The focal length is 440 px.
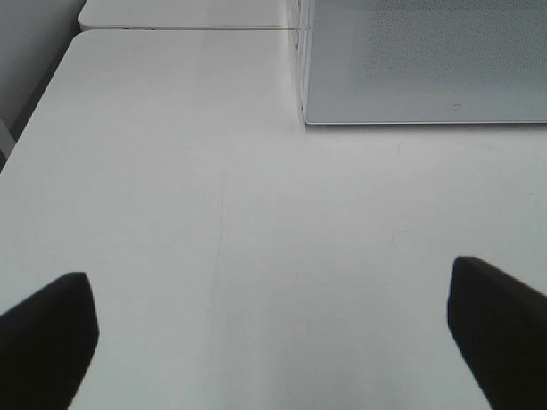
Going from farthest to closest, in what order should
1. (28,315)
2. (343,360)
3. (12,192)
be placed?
(12,192), (343,360), (28,315)

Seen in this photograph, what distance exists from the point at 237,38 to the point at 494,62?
380mm

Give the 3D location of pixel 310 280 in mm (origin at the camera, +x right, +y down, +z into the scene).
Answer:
(34, 69, 409)

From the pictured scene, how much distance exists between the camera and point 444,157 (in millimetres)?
509

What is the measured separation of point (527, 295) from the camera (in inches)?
3.85

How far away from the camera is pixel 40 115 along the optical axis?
56.9cm

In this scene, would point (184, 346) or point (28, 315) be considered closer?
point (28, 315)

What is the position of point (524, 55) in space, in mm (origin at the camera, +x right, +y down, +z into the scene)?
(263, -157, 461)

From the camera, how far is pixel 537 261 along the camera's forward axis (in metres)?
0.42

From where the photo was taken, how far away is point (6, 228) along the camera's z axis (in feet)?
1.48

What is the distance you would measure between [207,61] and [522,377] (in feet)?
2.04

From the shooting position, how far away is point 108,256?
428mm

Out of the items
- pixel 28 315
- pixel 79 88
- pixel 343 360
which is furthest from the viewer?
pixel 79 88

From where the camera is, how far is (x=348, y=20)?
424mm

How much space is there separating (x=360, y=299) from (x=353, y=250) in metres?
0.05

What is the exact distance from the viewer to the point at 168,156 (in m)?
0.52

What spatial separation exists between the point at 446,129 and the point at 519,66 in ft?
0.34

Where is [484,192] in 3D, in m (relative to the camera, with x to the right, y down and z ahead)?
(0.225, -0.013, 0.474)

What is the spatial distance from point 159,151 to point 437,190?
12.59 inches

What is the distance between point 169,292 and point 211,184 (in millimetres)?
134

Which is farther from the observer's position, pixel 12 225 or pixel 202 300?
pixel 12 225

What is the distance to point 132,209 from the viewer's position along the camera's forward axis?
0.47 m

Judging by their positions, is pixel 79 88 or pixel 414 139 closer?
pixel 414 139
